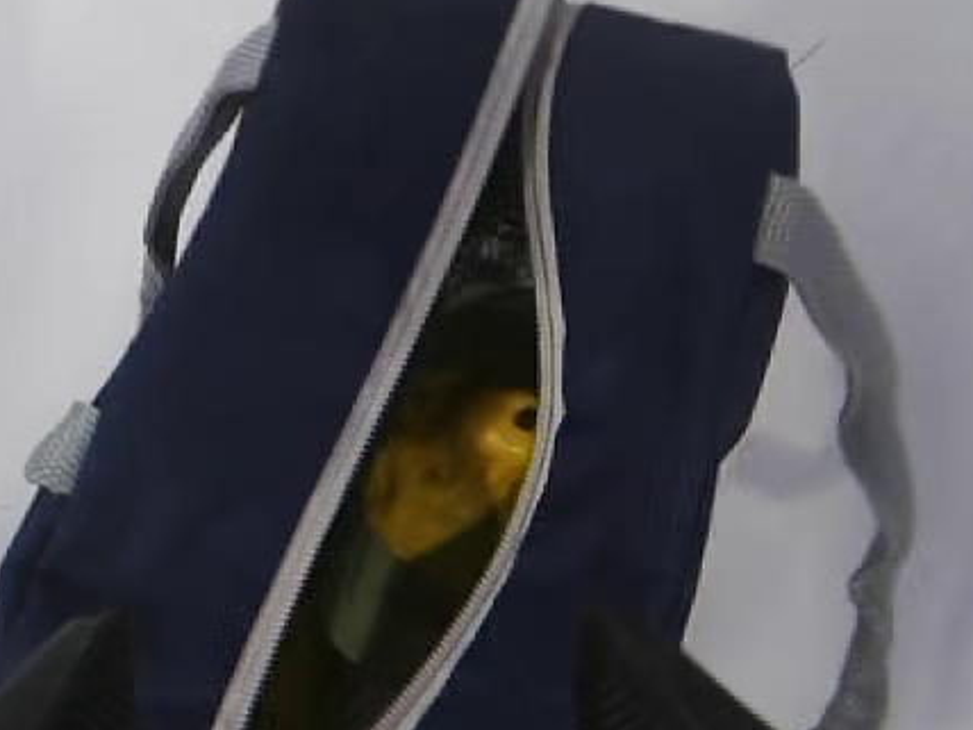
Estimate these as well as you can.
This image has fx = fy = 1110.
How far are the gripper fingertips from the lunch bag at (624, 289) (inches)? Just the number.
5.5

Is the target, the pear at (444, 469), left or right of where the fingers are?
right

I want to know how far the pear at (444, 469) is from the camera. I need it in inches. Just the number.
12.0

